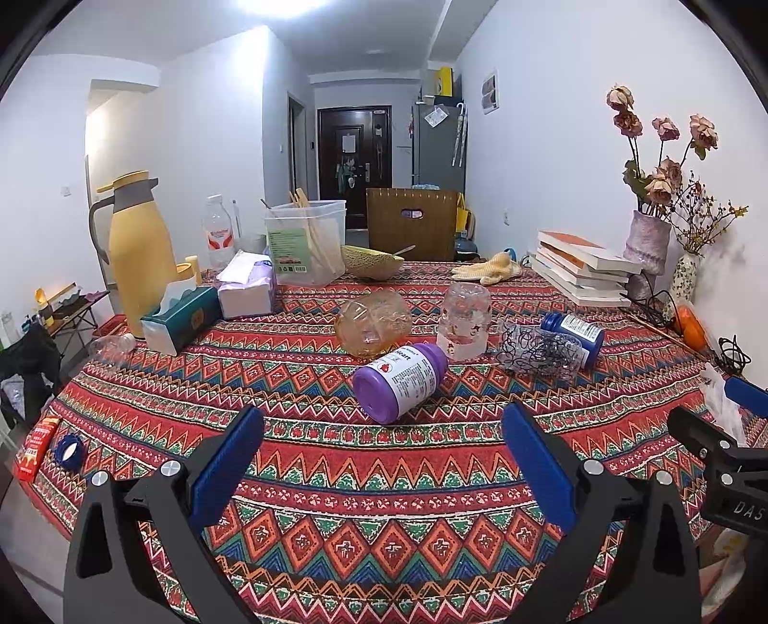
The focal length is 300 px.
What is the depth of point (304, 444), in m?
0.270
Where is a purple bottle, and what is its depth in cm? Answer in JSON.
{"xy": [401, 382], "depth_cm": 27.5}
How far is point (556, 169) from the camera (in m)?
1.142
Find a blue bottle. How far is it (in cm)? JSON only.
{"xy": [574, 331], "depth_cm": 34.9}
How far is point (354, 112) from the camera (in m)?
3.792
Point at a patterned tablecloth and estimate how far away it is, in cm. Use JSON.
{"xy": [384, 504], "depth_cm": 21.3}
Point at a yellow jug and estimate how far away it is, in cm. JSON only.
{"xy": [139, 250], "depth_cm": 37.8}
